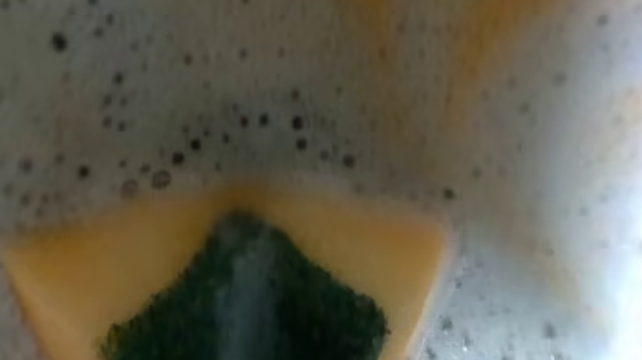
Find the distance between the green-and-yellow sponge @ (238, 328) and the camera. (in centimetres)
8.2 cm
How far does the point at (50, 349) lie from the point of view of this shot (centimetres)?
8.3 cm
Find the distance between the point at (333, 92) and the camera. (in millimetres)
87 mm
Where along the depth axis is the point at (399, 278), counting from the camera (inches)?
3.7 in
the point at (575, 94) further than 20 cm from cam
no
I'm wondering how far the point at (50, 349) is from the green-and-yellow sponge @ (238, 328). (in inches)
1.2 in
